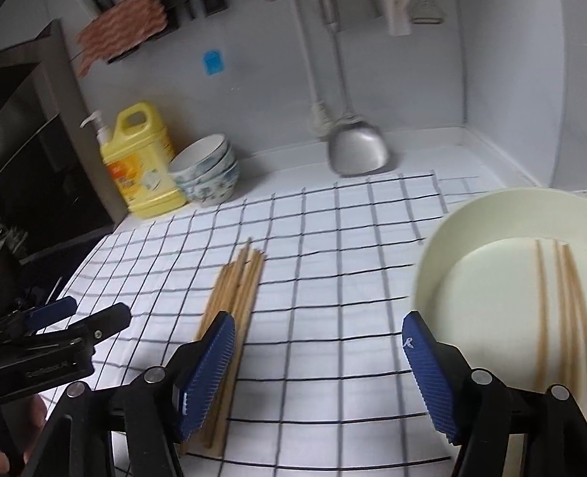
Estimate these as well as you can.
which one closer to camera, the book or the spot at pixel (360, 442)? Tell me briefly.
This photo doesn't show any book.
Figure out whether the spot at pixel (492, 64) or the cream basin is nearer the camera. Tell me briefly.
The cream basin is the nearer one.
